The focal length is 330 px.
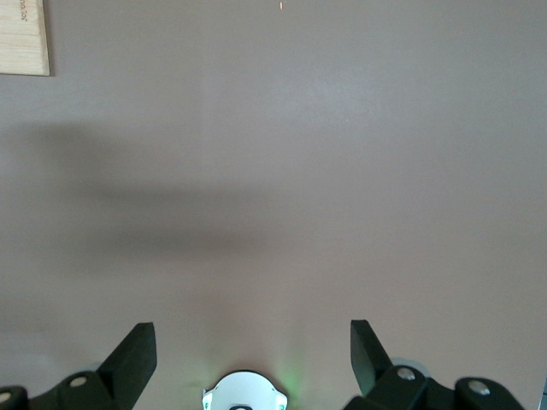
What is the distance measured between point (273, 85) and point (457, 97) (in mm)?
340

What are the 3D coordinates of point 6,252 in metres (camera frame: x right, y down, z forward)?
(-0.553, 0.095, 0.673)

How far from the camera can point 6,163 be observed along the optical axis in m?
0.635

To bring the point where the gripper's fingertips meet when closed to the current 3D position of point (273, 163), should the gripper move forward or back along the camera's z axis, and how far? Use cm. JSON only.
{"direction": "forward", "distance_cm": 46.9}

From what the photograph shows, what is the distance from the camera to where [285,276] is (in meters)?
0.681

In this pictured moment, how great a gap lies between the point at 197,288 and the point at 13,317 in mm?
406

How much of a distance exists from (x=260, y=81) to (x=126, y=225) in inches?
15.12

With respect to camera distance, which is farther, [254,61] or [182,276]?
[182,276]

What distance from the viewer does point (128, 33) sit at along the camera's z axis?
586 millimetres

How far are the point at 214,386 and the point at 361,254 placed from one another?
0.443 meters

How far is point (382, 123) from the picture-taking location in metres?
0.616

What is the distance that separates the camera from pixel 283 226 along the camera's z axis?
65.9 centimetres

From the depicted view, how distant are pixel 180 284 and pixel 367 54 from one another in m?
0.575

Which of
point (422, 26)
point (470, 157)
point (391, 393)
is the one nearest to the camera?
point (391, 393)

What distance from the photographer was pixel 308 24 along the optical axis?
0.581 metres

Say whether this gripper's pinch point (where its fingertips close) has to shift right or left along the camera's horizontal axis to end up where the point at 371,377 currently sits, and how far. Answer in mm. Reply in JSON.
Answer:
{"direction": "right", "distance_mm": 45}

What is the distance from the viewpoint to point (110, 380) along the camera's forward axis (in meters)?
0.113

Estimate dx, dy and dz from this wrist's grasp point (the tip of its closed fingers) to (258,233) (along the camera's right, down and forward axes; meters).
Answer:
(-0.023, -0.005, 0.499)

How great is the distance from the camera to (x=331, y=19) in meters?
0.579

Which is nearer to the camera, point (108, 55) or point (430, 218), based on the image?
point (108, 55)

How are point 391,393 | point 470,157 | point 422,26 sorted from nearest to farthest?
1. point 391,393
2. point 422,26
3. point 470,157

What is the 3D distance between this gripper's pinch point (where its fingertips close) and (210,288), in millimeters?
550

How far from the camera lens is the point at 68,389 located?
0.100 meters

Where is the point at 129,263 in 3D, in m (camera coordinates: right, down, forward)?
(-0.300, 0.118, 0.677)

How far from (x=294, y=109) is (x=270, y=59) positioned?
0.098 metres

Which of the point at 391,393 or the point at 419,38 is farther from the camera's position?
the point at 419,38

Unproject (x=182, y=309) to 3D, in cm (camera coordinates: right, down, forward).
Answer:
(-19.7, 21.9, 69.8)
